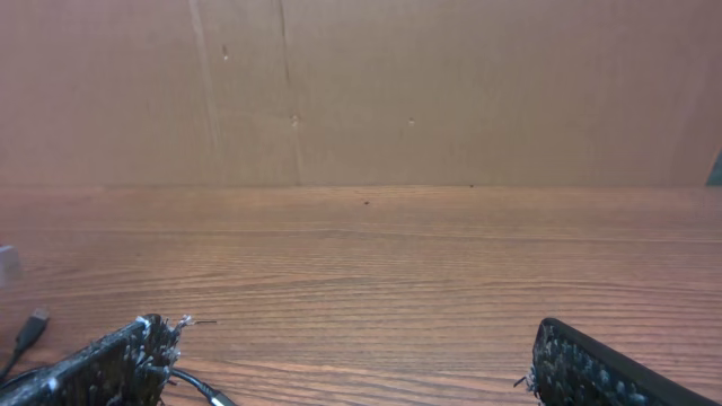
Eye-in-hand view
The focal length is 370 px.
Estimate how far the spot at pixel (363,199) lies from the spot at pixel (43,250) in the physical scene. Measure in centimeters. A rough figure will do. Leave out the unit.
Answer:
45
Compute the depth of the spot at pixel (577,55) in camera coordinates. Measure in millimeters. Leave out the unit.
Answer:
528
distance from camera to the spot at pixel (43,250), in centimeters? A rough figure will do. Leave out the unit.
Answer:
49
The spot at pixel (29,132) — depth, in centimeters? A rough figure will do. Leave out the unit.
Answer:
67
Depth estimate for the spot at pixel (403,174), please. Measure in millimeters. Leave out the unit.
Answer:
630
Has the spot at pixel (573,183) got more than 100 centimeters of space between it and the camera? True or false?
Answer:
false
